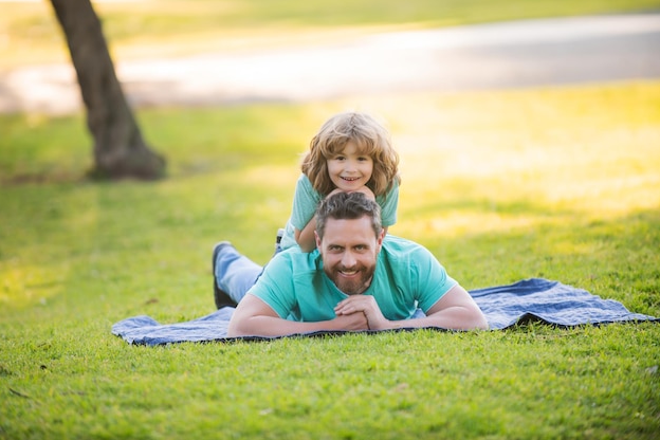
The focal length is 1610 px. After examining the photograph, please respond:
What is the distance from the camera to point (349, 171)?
11351 mm

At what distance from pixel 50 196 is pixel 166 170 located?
343 centimetres

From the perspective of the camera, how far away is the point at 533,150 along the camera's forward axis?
30343mm

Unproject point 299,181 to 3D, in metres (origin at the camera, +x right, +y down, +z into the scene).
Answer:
(-0.22, -0.29, 11.92)

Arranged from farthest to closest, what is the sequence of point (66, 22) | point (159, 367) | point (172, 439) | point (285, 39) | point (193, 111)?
1. point (285, 39)
2. point (193, 111)
3. point (66, 22)
4. point (159, 367)
5. point (172, 439)

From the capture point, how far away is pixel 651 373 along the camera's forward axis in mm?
9571

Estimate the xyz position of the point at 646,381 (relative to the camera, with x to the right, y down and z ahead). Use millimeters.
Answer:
(1840, 937, 9336)

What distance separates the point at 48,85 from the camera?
1964 inches

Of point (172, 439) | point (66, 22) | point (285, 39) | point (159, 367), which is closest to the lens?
point (172, 439)

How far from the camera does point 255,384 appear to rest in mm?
9274

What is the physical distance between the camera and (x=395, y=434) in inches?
316

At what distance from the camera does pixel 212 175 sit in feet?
104

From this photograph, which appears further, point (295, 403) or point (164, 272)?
point (164, 272)

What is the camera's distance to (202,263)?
2172cm

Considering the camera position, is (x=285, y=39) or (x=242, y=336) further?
(x=285, y=39)

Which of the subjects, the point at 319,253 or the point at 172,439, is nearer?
the point at 172,439

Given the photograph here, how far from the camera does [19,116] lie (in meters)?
41.0

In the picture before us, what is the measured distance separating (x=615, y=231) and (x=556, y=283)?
4191 mm

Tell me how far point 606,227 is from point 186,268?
237 inches

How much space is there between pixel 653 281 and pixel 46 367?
18.2ft

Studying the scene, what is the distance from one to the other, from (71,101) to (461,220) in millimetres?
25447

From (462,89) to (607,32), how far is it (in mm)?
17993

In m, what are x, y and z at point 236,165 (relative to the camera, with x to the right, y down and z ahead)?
(-1.93, -1.12, 33.06)
